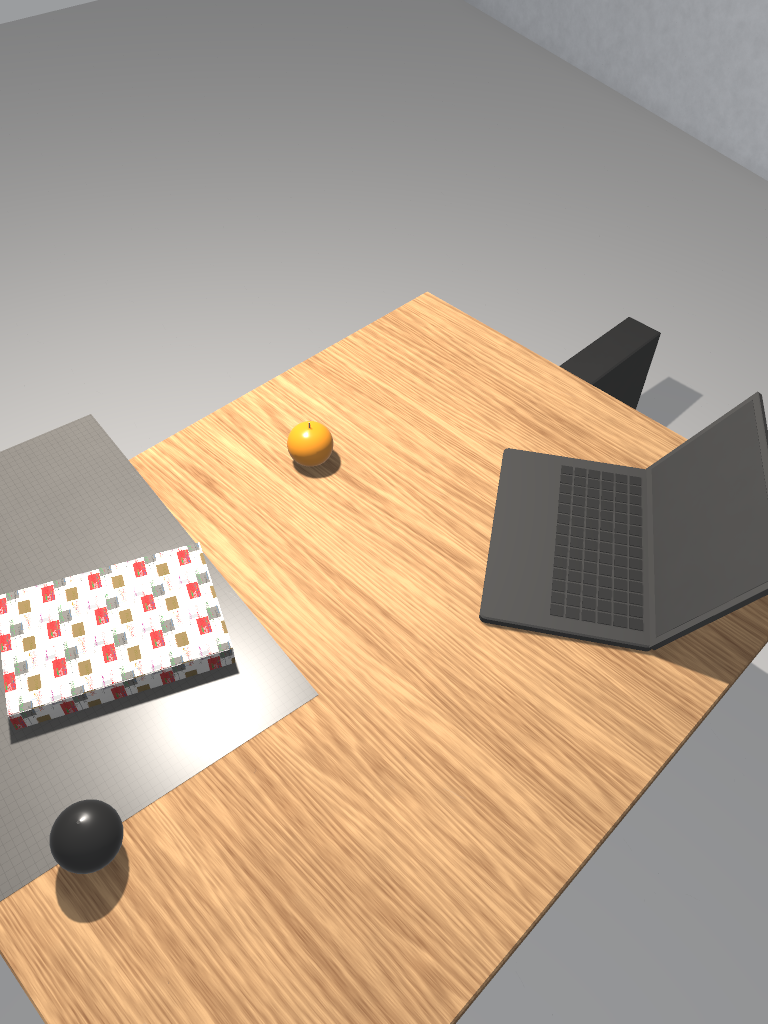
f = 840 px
Input: How distant is the ball @ x=86, y=836 from the laptop @ x=632, y=538?
Output: Approximately 28.9 inches.
Input: How distant is pixel x=725, y=400 from pixel x=538, y=478?
Output: Approximately 70.0 inches.
Input: How distant is pixel x=662, y=412 from the book @ x=109, y=634?
Output: Approximately 83.0 inches.
Input: How distant is pixel x=437, y=326 from pixel x=167, y=583?
Output: Approximately 26.7 inches.
Input: How distant is pixel x=110, y=551 from pixel x=285, y=330?
Output: Approximately 75.4 inches.
Input: Is the separation between the ball @ x=86, y=836 and the camera under 50 inches? True or false?
Output: True
Input: I'd like to know which is nearer the camera: the book @ x=109, y=634 or pixel x=725, y=400.
Output: It looks like the book @ x=109, y=634 is nearer.
Input: I want to know how far the laptop @ x=632, y=538 is from the camera.
Output: 43.5 inches from the camera.
